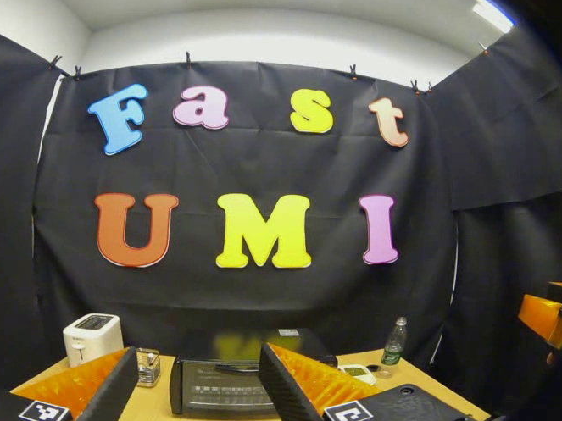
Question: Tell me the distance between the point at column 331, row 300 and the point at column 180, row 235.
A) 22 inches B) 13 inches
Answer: A)

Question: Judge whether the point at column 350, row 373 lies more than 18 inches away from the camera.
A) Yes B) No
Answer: A)

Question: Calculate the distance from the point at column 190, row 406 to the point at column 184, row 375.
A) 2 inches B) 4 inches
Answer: B)

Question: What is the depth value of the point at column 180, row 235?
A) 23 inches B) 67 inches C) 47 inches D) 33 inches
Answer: D)

